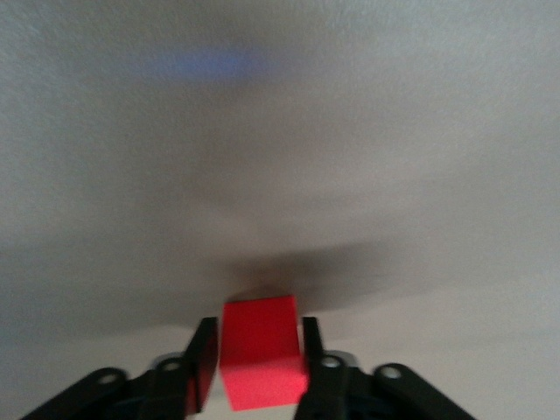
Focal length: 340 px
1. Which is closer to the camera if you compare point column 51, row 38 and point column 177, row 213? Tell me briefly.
Point column 51, row 38 is closest.
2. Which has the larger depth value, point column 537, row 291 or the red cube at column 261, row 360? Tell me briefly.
Point column 537, row 291 is further.
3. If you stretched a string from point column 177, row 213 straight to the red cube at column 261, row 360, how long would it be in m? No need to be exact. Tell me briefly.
0.07 m
